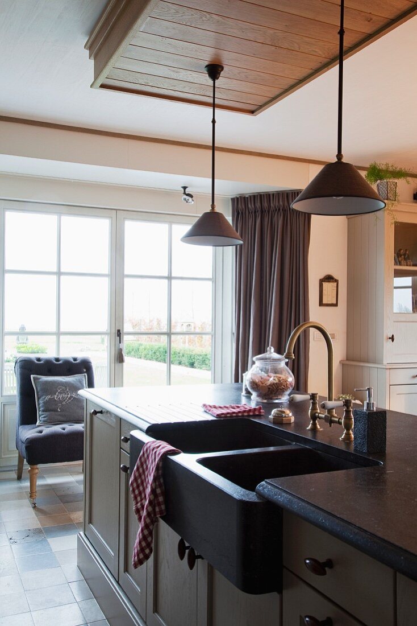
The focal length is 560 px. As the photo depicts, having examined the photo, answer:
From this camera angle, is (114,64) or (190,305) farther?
(190,305)

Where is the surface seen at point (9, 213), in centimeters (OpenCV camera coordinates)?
(-155, -78, 437)

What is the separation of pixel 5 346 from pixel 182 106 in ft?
7.59

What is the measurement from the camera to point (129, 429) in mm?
2213

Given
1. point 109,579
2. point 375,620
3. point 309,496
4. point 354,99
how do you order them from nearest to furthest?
point 375,620, point 309,496, point 109,579, point 354,99

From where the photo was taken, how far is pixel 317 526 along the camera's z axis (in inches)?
42.4

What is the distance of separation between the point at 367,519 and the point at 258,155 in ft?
12.2

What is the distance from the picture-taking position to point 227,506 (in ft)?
4.17

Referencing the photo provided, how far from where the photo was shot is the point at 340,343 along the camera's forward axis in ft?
16.0

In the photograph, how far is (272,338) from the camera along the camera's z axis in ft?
14.9

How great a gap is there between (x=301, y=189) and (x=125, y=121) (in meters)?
1.59

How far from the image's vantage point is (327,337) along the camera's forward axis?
2.08 metres

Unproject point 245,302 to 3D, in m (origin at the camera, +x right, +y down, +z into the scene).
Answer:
(0.31, -0.09, 4.71)

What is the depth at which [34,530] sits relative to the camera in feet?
10.8

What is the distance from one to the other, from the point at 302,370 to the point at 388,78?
2.38 meters

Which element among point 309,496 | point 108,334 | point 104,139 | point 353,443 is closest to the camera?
point 309,496

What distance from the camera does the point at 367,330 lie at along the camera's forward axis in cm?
463

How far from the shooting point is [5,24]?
97.5 inches

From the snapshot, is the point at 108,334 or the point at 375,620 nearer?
the point at 375,620

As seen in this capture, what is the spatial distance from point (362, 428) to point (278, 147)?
306 cm

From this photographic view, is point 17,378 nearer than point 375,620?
No

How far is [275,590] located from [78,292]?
3.65 metres

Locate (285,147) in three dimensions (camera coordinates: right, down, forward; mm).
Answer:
(585, -1254, 4238)
